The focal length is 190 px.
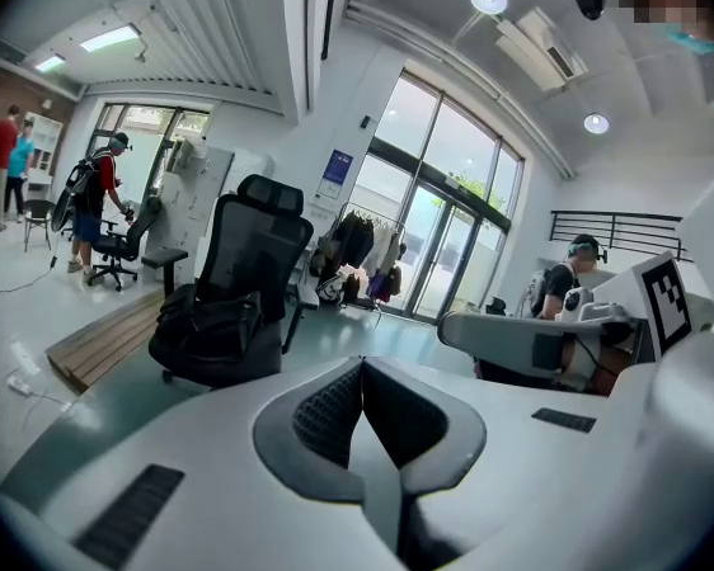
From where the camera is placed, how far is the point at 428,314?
146.87 inches

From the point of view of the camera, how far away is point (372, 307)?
10.197ft

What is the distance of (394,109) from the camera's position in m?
2.49

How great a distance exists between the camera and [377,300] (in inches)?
126.43

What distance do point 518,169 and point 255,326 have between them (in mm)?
5983

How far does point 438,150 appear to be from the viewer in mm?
2876

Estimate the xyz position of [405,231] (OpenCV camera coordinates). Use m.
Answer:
(0.851, -0.934, 3.180)

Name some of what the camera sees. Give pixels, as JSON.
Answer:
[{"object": "seated person", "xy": [571, 282]}]

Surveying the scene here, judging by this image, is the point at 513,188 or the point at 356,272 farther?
the point at 513,188

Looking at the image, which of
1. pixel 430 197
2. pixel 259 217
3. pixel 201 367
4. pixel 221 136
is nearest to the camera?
pixel 201 367

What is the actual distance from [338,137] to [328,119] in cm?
33.2

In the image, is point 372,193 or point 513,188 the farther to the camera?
point 513,188

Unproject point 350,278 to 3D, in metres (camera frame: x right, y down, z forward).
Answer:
(-0.105, -0.103, 2.857)

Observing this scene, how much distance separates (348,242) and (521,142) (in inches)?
184.39

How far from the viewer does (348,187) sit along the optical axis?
8.341 ft

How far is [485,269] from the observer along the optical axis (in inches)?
149.75

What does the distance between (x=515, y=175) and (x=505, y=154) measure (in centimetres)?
60.4

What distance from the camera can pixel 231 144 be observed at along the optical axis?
2.01 m
